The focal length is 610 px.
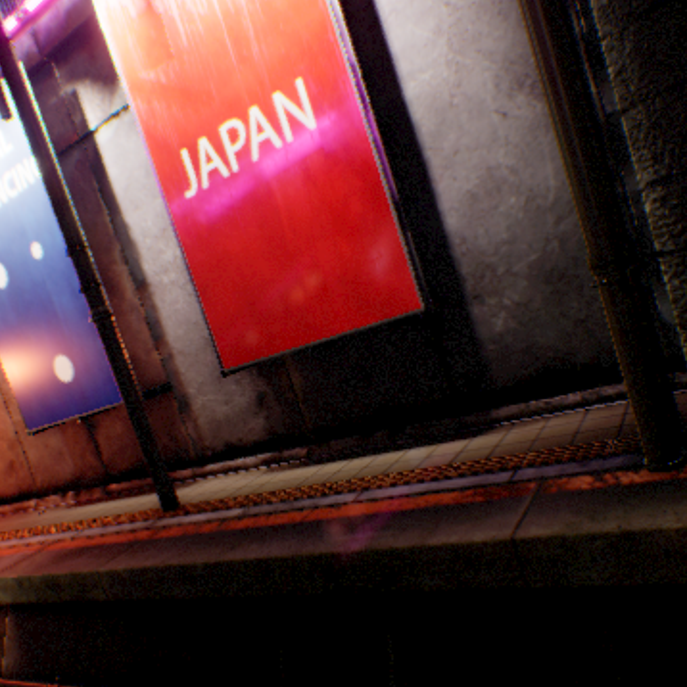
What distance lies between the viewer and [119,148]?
8098 millimetres

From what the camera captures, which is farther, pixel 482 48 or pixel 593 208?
pixel 482 48

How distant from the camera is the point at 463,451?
5626 mm

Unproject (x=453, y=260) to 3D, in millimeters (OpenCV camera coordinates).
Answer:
(1106, -818, 6300)

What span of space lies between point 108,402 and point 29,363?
1.64 metres

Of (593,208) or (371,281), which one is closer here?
(593,208)

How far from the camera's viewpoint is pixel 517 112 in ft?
19.0

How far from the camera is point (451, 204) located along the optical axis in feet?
20.4

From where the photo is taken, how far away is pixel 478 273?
621 cm

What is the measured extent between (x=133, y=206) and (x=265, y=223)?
8.82 feet

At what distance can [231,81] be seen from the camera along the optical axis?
6345 mm

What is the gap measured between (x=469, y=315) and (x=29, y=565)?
18.2 feet

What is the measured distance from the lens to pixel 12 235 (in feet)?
27.8

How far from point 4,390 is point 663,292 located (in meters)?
10.1

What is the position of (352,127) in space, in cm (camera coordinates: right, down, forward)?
(7, -197, 583)

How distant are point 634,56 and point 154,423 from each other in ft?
24.5

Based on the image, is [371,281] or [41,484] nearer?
[371,281]

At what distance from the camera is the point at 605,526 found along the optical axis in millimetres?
3357

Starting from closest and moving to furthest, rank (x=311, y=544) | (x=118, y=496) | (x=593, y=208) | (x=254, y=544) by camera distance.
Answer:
(x=593, y=208) < (x=311, y=544) < (x=254, y=544) < (x=118, y=496)

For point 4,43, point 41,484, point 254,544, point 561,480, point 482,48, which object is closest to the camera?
point 561,480

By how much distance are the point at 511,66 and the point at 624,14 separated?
256 centimetres

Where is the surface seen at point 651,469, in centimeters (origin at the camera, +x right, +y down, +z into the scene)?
(194, 80, 389)

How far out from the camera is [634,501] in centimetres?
356
